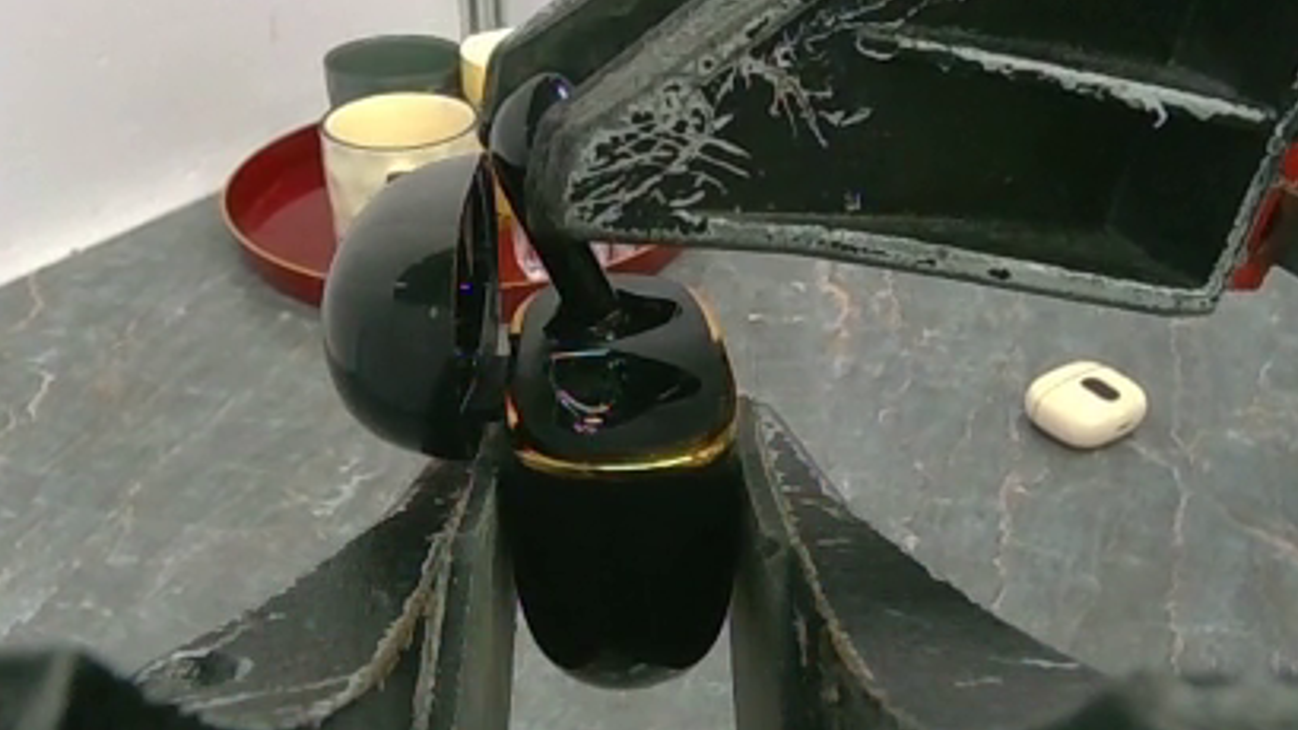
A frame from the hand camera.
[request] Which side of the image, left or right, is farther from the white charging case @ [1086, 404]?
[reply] left
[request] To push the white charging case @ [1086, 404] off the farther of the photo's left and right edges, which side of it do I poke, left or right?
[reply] right
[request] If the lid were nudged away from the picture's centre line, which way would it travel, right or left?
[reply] left
